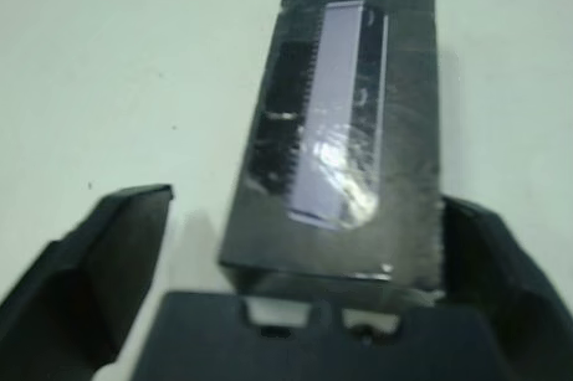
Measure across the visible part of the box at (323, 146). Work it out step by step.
Actual size: about 4.9 cm
Edge pixels: (248, 145), (438, 148)
Apparent size = sqrt((438 - 248)^2 + (148 - 145)^2) = 190 px
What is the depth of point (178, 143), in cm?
13.8
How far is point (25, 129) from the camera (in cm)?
14.7
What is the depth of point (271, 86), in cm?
10.8
